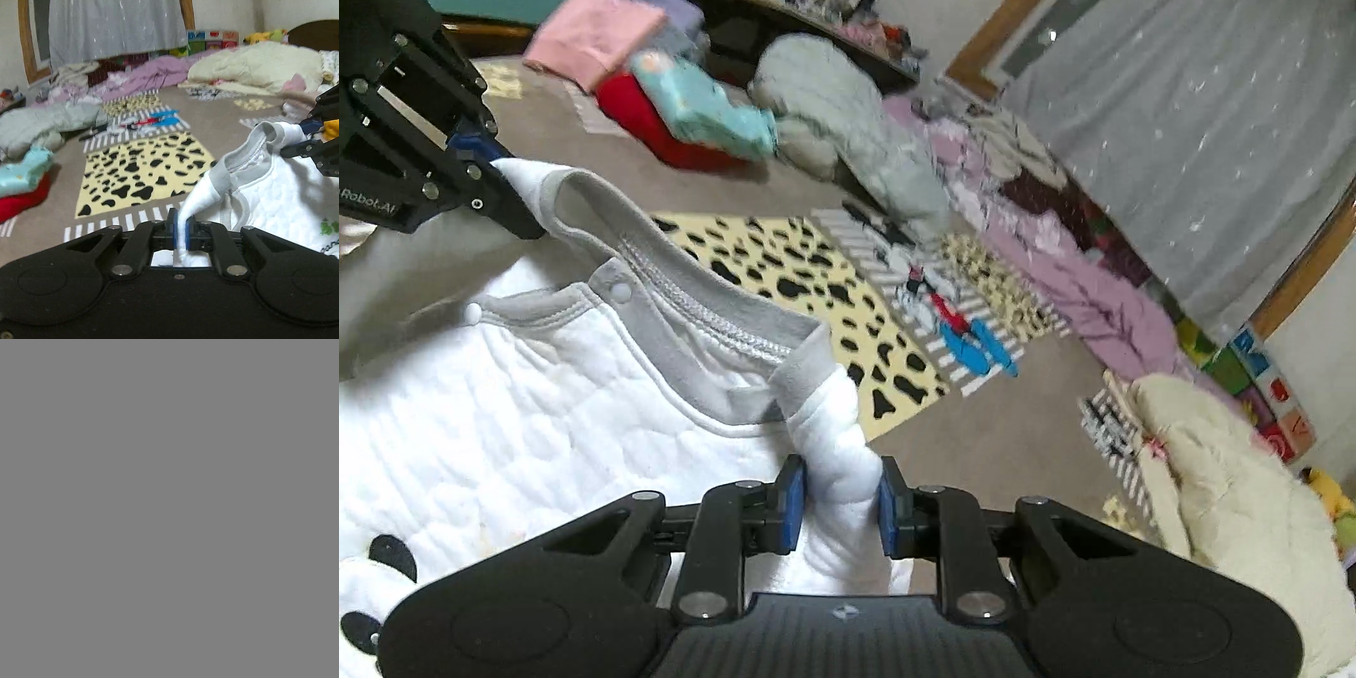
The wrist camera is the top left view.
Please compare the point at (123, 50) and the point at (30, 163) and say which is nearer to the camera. The point at (30, 163)
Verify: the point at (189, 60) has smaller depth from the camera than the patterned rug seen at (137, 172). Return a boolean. False
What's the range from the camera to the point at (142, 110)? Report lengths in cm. 79.2 centimetres
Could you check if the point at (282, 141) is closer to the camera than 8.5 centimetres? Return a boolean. False
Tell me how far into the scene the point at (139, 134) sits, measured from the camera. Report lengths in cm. 57.8 centimetres
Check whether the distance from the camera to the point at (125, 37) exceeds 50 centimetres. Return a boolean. True
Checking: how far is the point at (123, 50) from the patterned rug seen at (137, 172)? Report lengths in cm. 131.2 centimetres
